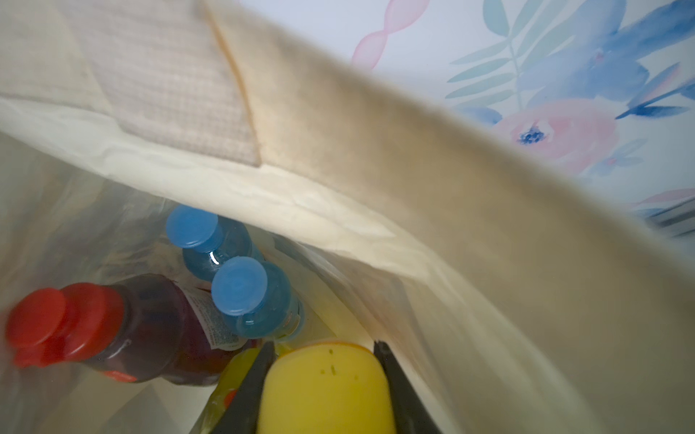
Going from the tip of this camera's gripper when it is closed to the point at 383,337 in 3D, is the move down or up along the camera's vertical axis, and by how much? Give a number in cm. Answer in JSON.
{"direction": "down", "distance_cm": 5.8}

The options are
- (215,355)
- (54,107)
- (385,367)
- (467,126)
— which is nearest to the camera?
(54,107)

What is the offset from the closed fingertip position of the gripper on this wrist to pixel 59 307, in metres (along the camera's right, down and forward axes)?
(-0.112, -0.016, 0.003)

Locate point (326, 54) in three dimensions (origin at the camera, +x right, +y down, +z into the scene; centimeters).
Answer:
(-0.7, -16.6, 26.5)

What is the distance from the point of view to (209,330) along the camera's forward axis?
17.0 cm

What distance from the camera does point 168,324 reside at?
0.460 ft

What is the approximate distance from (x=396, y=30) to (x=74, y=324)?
0.304 metres

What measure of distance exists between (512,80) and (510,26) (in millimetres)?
52

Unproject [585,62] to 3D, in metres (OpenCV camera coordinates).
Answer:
(0.239, -0.137, 0.230)

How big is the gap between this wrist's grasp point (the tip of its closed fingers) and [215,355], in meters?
0.124

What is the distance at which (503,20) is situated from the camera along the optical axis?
0.710 feet

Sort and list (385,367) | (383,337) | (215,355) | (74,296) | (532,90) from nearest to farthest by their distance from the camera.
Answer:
(385,367) < (74,296) < (215,355) < (383,337) < (532,90)

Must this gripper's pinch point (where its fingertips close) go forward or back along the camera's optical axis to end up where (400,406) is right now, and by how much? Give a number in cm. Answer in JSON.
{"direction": "back", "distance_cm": 3.0}

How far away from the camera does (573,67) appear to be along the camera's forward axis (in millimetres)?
235

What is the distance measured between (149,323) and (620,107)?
1.477 ft

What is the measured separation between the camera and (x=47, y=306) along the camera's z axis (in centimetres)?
9.7

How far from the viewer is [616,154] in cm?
29.9

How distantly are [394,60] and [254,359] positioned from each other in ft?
0.956

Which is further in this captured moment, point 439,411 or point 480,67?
point 480,67

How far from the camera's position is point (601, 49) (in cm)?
22.0

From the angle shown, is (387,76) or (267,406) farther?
(387,76)

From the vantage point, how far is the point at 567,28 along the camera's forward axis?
0.213 meters

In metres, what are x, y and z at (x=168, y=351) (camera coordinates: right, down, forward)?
(-0.095, 0.073, 0.141)

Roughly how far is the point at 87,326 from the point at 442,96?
0.342m

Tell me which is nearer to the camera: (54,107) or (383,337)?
(54,107)

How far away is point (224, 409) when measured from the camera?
14.2 centimetres

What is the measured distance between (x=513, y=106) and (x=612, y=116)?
0.101 m
